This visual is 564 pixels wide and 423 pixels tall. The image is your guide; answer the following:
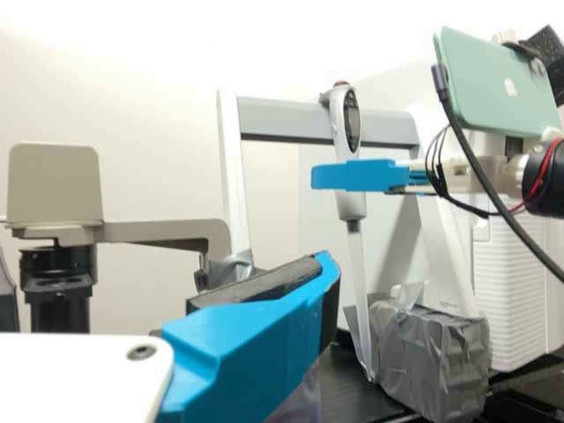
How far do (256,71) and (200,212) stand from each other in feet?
1.430

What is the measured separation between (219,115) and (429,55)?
34.1 centimetres

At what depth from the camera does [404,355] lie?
1.589 feet

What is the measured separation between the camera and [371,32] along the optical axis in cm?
101.6

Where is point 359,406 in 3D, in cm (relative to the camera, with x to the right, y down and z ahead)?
(9.7, 24.4, 48.4)

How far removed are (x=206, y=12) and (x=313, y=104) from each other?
0.765m

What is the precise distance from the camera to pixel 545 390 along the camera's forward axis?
2.227ft

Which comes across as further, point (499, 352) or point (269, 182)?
point (269, 182)

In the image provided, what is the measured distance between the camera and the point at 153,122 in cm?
101.3

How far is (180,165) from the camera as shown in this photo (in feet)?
3.399

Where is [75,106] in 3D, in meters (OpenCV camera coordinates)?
(-0.503, -0.258, 0.948)

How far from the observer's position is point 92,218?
1.083ft

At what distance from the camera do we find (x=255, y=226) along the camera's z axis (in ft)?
3.599

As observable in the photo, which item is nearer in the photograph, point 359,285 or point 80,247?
point 80,247

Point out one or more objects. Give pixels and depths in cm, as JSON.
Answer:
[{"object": "grey taped block", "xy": [427, 353], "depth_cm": 45.3}]

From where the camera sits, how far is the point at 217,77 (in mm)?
1072

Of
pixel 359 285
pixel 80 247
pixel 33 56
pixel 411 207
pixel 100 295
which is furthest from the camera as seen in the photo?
pixel 100 295

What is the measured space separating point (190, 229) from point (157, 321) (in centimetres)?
82.4
